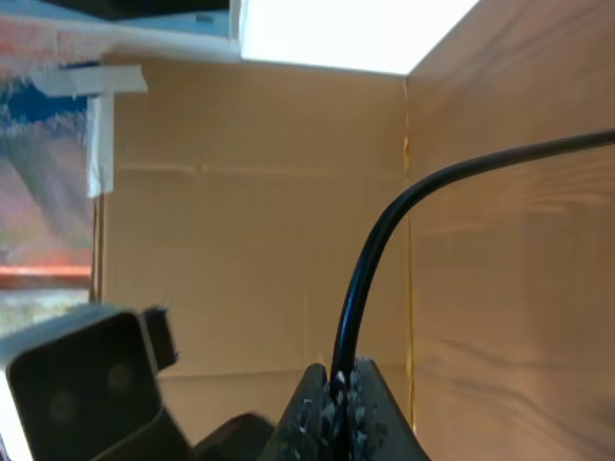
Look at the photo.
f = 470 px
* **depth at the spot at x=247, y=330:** 0.867 m
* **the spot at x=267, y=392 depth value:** 0.863 m
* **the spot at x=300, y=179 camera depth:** 0.919 m
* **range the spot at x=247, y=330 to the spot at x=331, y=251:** 0.220 m
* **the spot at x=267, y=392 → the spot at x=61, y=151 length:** 0.562 m
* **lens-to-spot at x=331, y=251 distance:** 0.919 m
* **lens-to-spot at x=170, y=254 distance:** 0.853 m
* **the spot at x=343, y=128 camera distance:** 0.950 m
